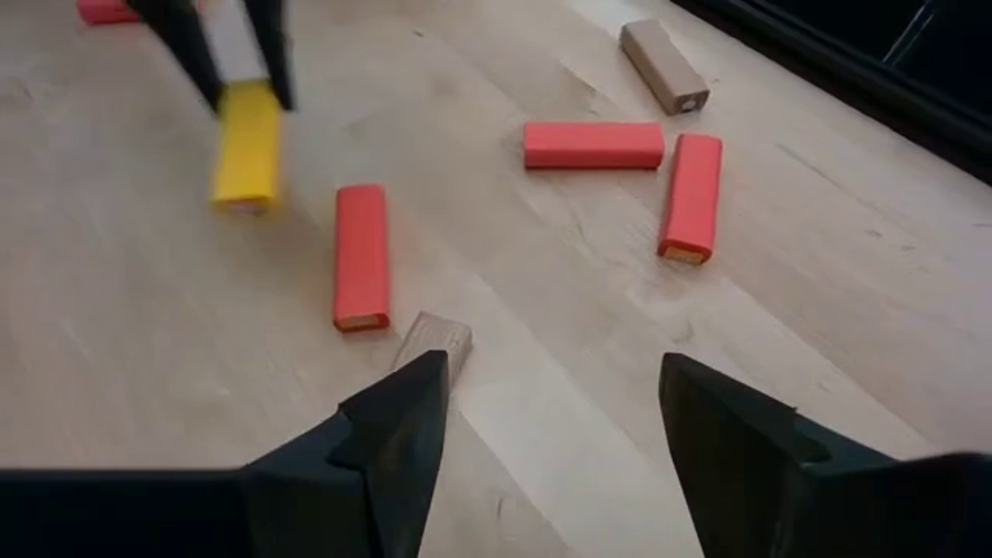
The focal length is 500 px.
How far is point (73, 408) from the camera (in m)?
0.212
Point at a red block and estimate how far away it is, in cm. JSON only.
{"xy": [563, 144], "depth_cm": 27.0}
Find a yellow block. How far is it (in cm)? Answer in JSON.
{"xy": [245, 180], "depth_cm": 20.8}
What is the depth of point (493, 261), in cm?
24.9
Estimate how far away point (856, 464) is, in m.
0.060
